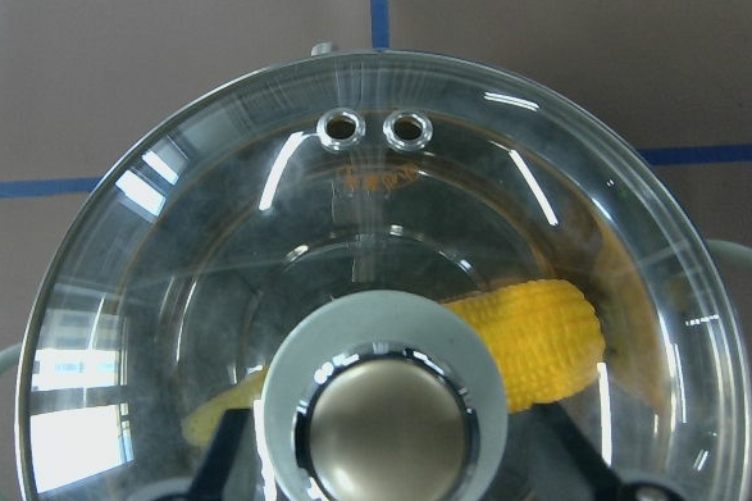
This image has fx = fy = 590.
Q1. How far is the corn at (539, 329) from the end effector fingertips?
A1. approximately 10.4 centimetres

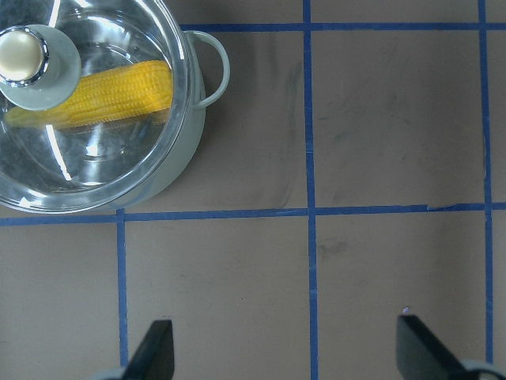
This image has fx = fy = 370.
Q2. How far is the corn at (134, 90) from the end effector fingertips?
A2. approximately 29.6 centimetres

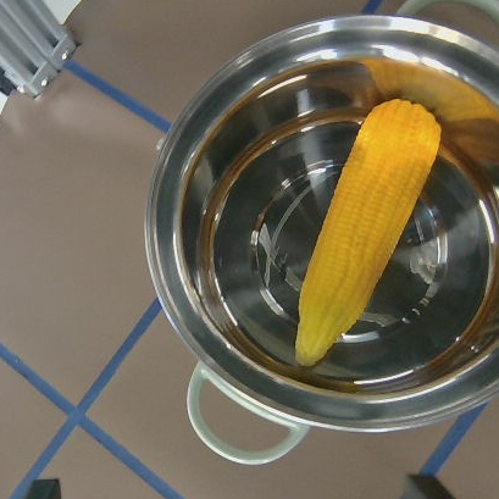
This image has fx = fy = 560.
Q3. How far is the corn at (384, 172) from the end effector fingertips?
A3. approximately 25.8 centimetres

